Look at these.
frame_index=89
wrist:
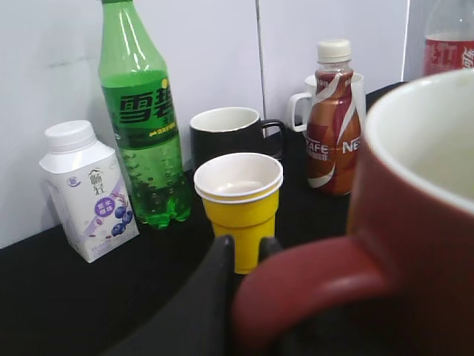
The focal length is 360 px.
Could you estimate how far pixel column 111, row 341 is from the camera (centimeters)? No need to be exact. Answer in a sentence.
The estimated depth of pixel column 111, row 341 from the camera is 26cm.
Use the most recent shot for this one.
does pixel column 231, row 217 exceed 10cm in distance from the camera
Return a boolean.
true
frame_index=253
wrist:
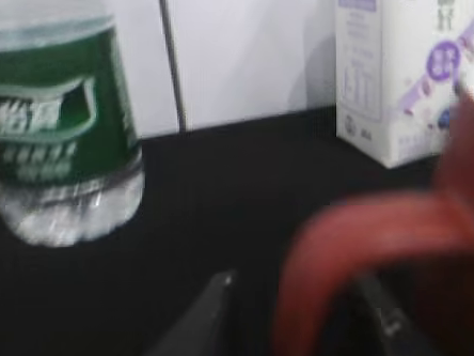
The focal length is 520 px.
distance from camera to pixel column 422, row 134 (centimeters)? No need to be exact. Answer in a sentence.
The distance from the camera to pixel column 422, row 134 is 24cm.
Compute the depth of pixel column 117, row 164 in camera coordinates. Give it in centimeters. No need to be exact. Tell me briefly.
Measured from the camera, pixel column 117, row 164 is 21cm away.
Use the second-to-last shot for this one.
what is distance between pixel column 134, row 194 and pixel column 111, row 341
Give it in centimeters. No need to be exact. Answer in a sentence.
The distance of pixel column 134, row 194 from pixel column 111, row 341 is about 14cm.
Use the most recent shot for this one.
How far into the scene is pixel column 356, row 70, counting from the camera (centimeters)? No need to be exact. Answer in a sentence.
The range from the camera to pixel column 356, row 70 is 25cm.
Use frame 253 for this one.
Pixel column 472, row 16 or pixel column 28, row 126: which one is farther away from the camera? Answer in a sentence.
Between pixel column 472, row 16 and pixel column 28, row 126, the more distant from the lens is pixel column 472, row 16.
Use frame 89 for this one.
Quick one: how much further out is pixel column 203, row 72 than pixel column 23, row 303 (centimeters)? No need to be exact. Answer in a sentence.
The depth gap between pixel column 23, row 303 and the farther pixel column 203, row 72 is 18cm.
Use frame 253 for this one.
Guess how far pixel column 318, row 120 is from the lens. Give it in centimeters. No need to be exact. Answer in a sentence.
By my estimate, pixel column 318, row 120 is 30cm from the camera.
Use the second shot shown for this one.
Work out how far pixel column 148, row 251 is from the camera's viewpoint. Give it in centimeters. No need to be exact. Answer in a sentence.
The estimated depth of pixel column 148, row 251 from the camera is 20cm.
